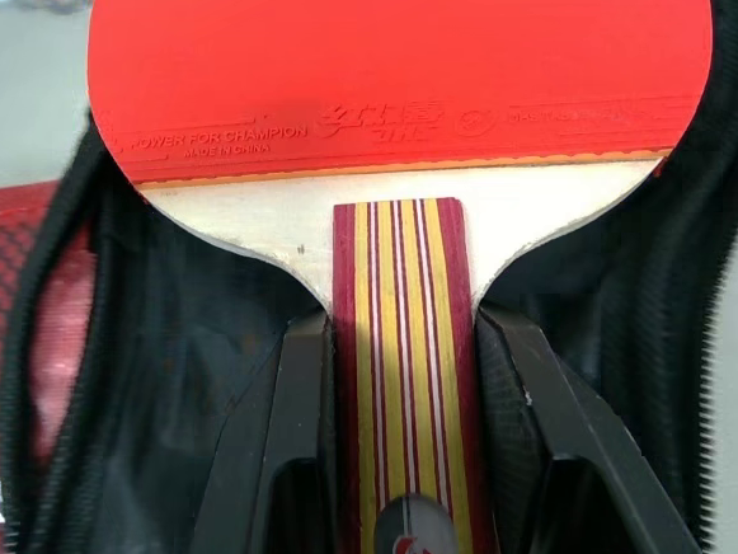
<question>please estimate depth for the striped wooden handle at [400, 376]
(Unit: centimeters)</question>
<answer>Approximately 8.2 cm.</answer>
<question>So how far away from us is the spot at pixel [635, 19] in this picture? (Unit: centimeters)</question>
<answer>Approximately 11.1 cm.</answer>
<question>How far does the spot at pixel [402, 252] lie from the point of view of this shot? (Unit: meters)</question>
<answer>Approximately 0.094 m.</answer>
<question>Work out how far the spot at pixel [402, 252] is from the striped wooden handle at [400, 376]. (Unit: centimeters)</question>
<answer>Approximately 2.4 cm.</answer>
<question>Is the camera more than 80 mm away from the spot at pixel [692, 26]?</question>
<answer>Yes.</answer>
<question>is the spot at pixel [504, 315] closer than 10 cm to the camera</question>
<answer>Yes.</answer>
